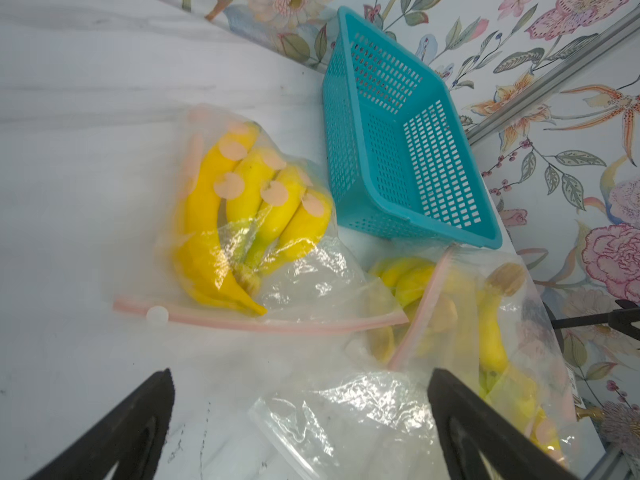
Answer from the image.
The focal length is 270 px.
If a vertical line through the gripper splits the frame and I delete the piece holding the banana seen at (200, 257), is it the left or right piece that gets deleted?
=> left
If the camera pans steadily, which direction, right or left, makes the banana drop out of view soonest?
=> right
